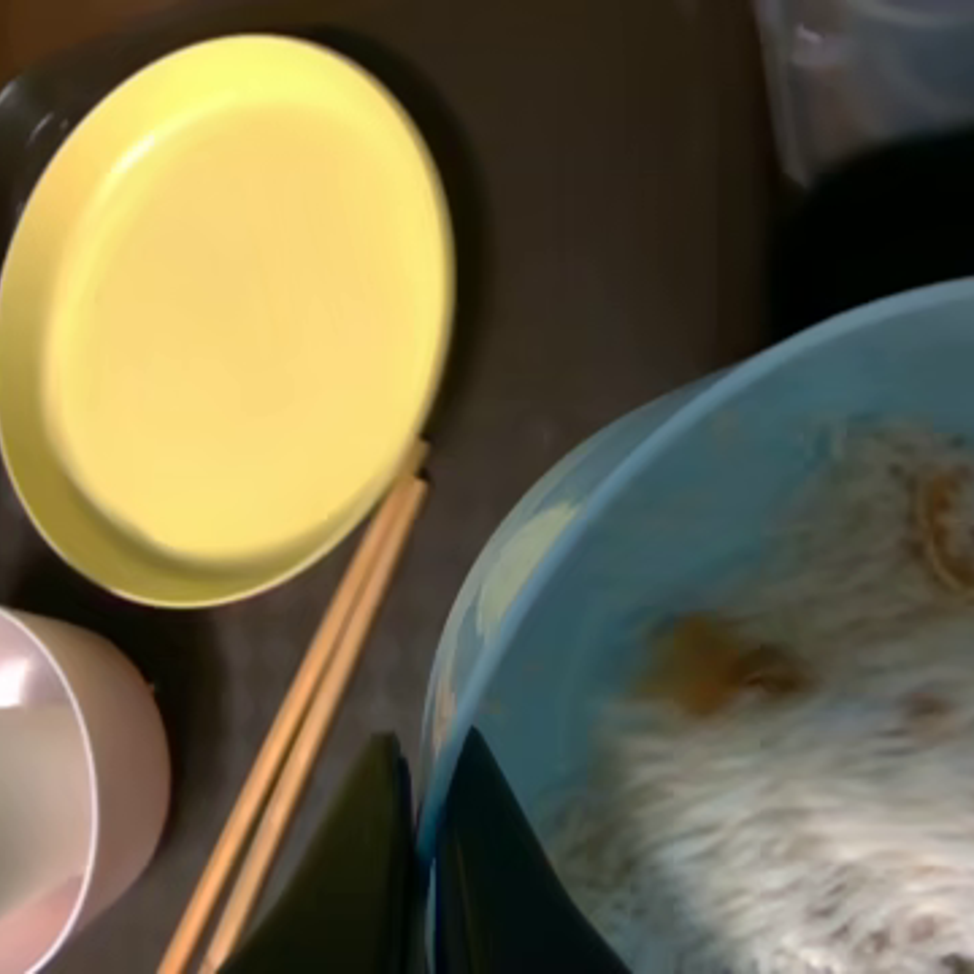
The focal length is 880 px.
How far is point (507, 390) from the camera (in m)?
0.252
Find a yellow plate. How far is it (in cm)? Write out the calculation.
Location: (231, 280)
Endpoints: (92, 577), (349, 64)
Apparent size = √((349 - 92)² + (577 - 64)²) = 574 px
Physical size ≈ 18.4 cm
Depth = focal length · physical size / apparent size = 880 · 18.4 / 574 = 28.2 cm
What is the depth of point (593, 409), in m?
0.240
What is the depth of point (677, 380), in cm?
23.1
